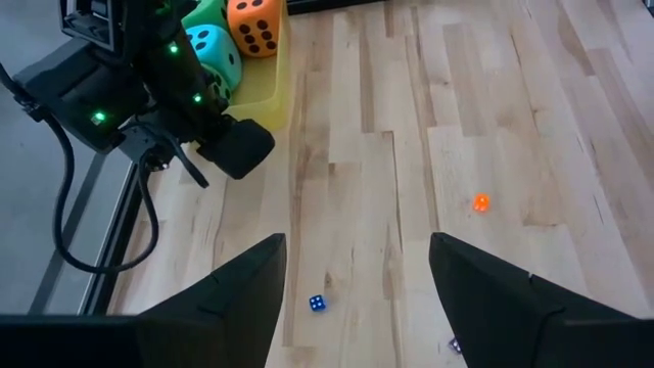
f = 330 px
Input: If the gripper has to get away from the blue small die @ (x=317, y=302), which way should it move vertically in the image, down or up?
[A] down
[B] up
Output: [B] up
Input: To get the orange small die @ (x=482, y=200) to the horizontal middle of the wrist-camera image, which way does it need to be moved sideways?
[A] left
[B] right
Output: [A] left
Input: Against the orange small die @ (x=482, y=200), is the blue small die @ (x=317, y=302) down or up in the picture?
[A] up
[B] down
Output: [B] down
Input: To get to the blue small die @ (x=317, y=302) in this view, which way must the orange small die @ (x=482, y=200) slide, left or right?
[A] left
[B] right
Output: [A] left
